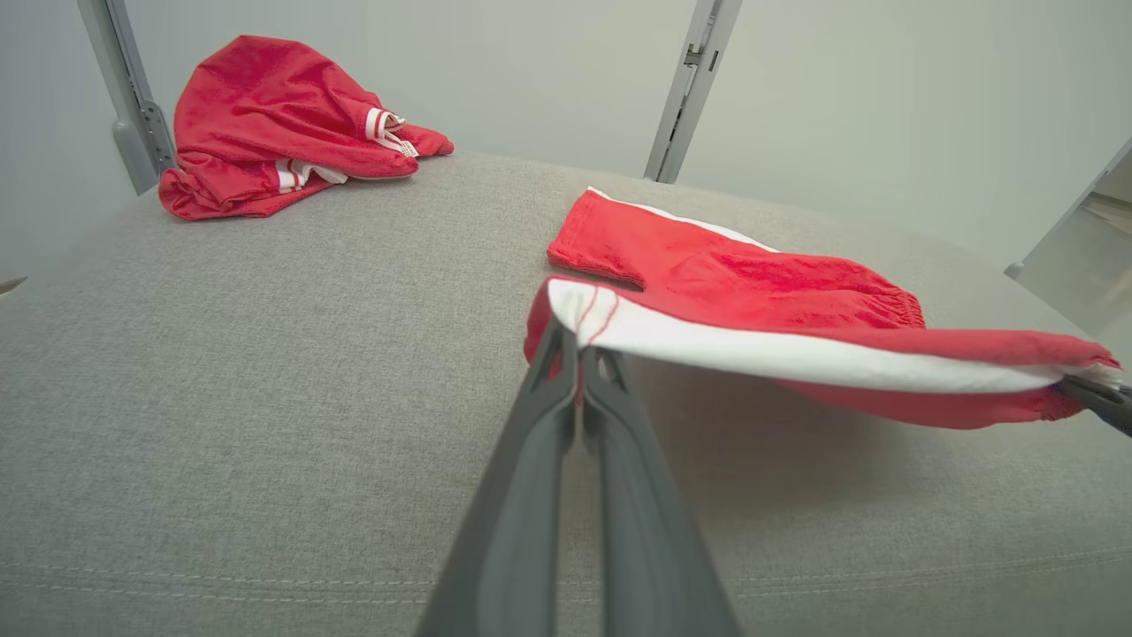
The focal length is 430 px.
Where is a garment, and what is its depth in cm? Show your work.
Pixel: (285, 129)
Opposite edges: (268, 38), (312, 193)
Size in the image = √((312 - 268)² + (193 - 38)²) = 161 px
True size ≈ 13.4 cm
Depth = focal length · true size / size in the image = 430 · 13.4 / 161 = 35.8 cm
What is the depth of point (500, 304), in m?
0.312
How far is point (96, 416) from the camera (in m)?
0.206
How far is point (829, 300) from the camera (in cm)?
32.9
